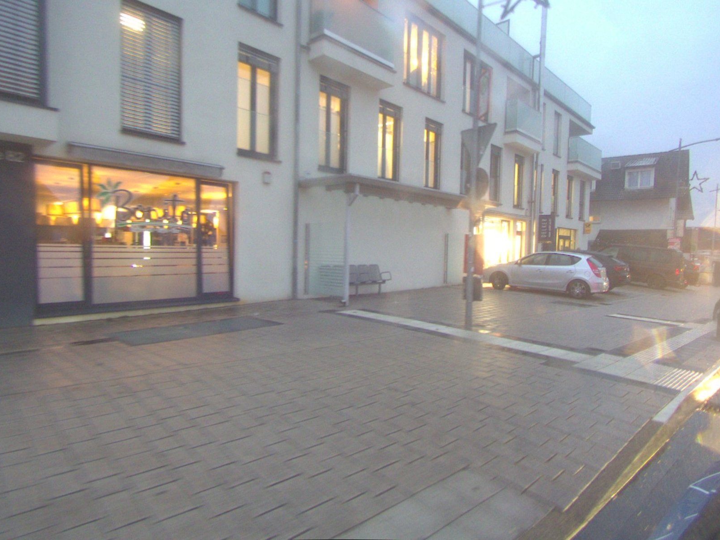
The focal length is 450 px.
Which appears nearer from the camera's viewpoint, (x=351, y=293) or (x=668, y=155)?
(x=351, y=293)

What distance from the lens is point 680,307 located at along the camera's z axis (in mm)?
13933

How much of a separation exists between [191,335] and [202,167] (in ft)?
12.7

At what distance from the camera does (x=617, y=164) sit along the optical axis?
4069 cm

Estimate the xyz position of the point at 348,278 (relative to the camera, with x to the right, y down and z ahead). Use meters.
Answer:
(-0.33, 0.23, 12.81)

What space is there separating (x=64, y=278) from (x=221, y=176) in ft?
11.8

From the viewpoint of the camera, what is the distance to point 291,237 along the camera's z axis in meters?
11.3

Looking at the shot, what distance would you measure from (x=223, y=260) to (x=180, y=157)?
237 centimetres

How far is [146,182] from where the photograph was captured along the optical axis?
10.5 m

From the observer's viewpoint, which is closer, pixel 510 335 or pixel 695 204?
pixel 510 335

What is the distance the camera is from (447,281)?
1687 centimetres

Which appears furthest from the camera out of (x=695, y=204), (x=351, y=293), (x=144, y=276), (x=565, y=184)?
(x=695, y=204)

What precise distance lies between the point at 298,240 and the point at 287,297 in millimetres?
1438

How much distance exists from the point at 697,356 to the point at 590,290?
27.5ft

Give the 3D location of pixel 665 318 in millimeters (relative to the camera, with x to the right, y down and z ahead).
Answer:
(7108, 1098, 10687)

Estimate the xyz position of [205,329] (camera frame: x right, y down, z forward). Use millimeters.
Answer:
(-2585, 947, 7391)

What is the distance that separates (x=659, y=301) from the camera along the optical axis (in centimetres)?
1497

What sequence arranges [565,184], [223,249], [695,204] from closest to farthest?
[223,249] < [565,184] < [695,204]

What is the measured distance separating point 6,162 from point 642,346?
34.2ft

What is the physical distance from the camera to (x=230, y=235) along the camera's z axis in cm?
1016

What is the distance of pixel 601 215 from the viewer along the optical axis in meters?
39.4

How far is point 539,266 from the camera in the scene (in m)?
15.6

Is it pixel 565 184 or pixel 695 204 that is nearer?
pixel 565 184
